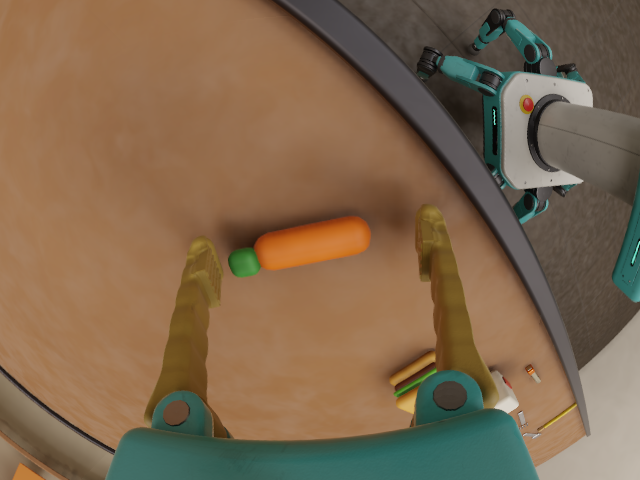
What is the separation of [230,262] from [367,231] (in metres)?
0.086

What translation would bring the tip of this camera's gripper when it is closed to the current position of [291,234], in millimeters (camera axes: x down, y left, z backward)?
(-4, 14, 3)

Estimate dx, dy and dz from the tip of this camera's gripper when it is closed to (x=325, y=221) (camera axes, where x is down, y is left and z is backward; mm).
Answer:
(-13, -7, -2)

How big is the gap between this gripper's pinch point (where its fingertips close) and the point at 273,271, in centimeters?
4.7

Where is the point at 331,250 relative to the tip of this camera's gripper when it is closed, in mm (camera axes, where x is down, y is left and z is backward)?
(5, -10, 6)

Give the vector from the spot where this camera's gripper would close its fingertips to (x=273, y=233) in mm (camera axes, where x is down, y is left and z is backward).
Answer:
(-5, 26, -2)

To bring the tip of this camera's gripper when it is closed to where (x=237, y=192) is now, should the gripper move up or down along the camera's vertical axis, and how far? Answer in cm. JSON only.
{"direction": "up", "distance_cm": 3.2}

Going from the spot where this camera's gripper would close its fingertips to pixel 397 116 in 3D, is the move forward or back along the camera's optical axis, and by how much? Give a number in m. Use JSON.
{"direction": "back", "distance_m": 0.019}

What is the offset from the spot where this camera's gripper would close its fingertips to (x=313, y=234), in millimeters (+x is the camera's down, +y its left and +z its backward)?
(-4, 0, 6)

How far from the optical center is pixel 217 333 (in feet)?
0.777

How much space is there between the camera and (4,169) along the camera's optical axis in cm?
15.3

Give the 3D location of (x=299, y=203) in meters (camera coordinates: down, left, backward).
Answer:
(-0.023, 0.013, -0.182)

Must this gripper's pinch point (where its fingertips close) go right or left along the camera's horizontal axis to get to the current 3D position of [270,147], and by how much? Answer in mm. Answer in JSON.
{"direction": "left", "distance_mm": 26}

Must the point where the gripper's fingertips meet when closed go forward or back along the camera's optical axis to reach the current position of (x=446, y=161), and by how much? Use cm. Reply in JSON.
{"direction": "back", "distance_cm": 2.2}

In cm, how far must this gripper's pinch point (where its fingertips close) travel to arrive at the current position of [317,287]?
5.0

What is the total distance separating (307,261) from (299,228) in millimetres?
21

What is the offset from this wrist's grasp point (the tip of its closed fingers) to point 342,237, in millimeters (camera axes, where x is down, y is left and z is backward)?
(-3, -17, 9)

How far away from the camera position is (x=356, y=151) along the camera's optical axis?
167 mm

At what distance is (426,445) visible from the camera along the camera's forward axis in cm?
4.3

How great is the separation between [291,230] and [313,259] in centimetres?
2.2
